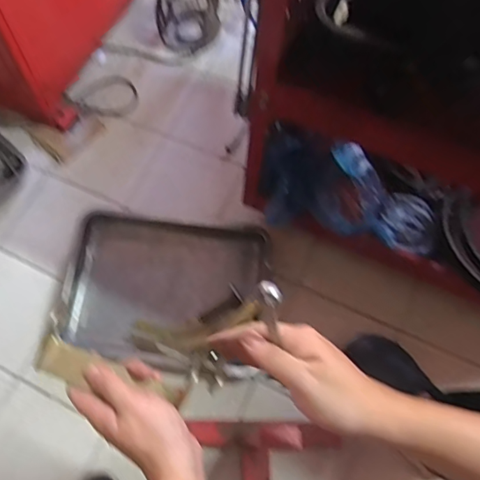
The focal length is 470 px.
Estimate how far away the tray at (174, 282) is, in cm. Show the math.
Opposite edges: (63, 278), (269, 278)
Actual span ≈ 41.2 cm
Apparent span = 269 - 63 = 206 px
Distance = focal length · actual span / apparent span = 470 · 41.2 / 206 = 94.0 cm
